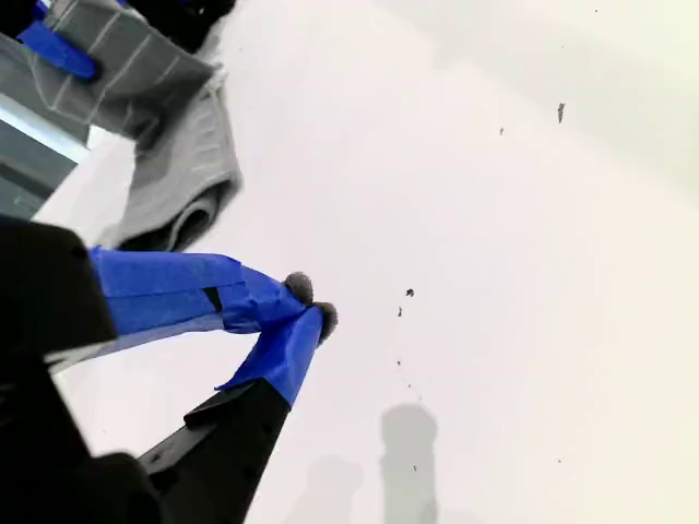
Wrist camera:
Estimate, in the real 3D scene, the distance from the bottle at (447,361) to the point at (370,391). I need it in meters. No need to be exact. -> I don't see a bottle.
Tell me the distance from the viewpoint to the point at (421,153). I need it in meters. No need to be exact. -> 0.18 meters
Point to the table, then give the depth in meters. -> (523,272), 0.13 meters
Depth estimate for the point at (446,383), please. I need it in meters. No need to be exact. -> 0.14 meters
